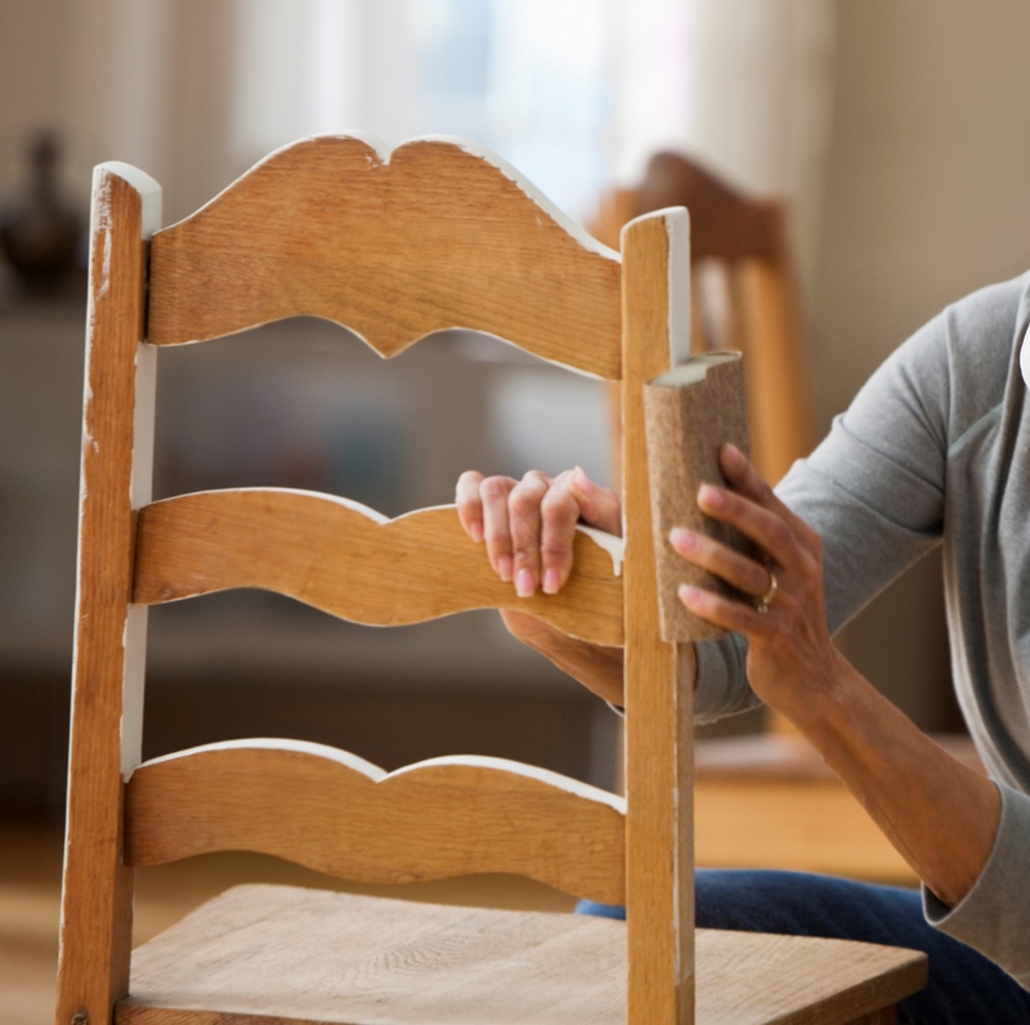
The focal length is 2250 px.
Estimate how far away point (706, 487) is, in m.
1.436
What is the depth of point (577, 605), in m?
1.492
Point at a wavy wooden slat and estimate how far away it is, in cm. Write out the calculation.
Position in the image: (376, 817)
Endpoints: (125, 797), (623, 836)
Span in pixels = sqrt((623 - 125)^2 + (836 - 797)^2) = 500 px
Actual span: about 34.0 cm
Distance = focal length * actual span / span in pixels = 2250 * 34.0 / 500 = 153.0 cm
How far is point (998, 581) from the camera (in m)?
1.914
